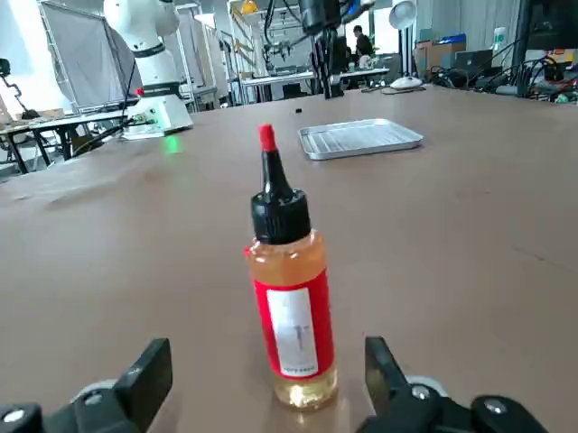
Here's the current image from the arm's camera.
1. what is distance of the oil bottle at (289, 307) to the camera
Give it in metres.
Approx. 0.139m.
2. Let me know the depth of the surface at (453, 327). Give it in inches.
Approx. 7.9in.
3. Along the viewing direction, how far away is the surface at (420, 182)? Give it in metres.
Approx. 0.425m.
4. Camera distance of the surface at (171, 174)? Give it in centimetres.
Approx. 61.9cm.
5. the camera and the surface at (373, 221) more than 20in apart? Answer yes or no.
No.
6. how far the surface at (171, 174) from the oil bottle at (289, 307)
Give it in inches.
Approx. 21.1in.
